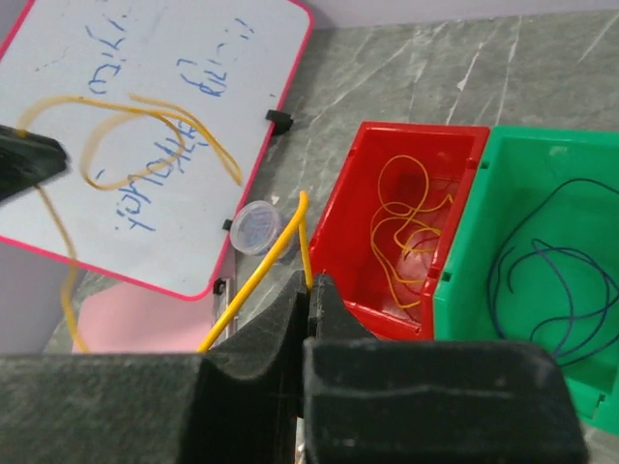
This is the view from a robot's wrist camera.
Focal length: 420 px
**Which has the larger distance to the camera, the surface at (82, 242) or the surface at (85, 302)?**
the surface at (85, 302)

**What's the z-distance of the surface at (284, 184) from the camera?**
529 mm

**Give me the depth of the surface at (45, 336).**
696 mm

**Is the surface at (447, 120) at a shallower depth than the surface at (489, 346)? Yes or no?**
no

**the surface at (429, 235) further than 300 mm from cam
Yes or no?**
yes

